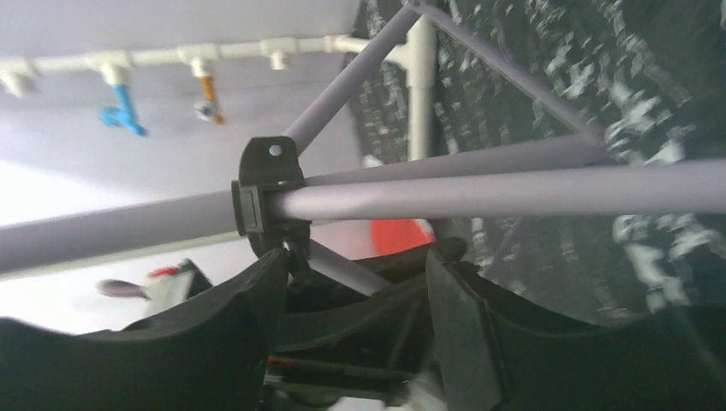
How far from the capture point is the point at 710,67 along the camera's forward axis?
0.195m

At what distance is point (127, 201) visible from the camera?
2.506 feet

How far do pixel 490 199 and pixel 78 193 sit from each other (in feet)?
2.915

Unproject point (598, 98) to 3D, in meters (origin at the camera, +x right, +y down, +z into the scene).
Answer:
(0.165, -0.077, 0.258)

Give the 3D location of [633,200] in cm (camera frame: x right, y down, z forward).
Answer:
(6.5, -0.2, 8.8)

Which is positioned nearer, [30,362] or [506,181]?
[30,362]

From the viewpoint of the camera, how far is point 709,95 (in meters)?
0.197

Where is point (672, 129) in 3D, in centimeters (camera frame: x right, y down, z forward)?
(18.3, -4.7, 21.7)

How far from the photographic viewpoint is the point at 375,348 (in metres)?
0.219

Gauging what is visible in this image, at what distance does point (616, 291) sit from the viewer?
272 mm

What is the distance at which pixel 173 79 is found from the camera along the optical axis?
2.521 feet

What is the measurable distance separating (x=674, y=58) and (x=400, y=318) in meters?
0.215

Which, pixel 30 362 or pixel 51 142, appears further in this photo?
pixel 51 142

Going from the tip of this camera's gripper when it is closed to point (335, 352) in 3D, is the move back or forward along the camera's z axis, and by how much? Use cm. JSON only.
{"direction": "forward", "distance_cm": 6.0}

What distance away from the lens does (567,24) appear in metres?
0.272

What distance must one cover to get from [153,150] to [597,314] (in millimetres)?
842

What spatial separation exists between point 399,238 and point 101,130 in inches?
26.30

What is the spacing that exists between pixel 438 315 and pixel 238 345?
0.066 metres

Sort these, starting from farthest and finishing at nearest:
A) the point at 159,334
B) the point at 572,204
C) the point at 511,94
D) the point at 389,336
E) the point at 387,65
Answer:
the point at 387,65 > the point at 511,94 > the point at 389,336 > the point at 572,204 > the point at 159,334

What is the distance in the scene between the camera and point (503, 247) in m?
0.391

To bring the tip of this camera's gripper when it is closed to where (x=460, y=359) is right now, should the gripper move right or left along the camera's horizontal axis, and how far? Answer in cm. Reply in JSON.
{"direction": "right", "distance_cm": 3.3}

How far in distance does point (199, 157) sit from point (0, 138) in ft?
1.224

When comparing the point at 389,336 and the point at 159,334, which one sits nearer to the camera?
the point at 159,334

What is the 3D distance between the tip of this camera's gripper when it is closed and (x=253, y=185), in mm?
46

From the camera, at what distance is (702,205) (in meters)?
0.082

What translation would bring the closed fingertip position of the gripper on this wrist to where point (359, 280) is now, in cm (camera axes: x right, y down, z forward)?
(0.5, 2.2, 5.6)

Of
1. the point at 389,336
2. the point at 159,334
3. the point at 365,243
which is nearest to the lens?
the point at 159,334
